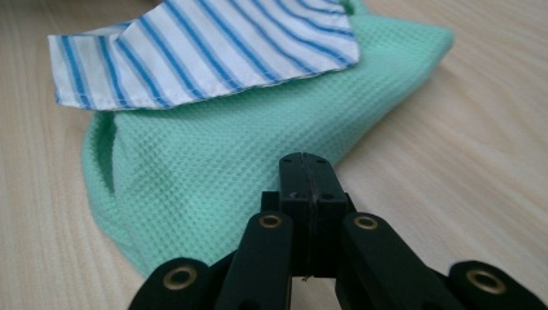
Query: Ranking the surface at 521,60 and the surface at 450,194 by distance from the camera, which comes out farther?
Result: the surface at 521,60
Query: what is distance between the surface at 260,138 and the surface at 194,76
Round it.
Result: approx. 3 cm
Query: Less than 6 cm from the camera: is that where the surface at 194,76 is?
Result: no
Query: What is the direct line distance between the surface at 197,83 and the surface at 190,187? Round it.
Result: approx. 3 cm
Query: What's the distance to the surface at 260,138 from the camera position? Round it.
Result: approx. 9 cm
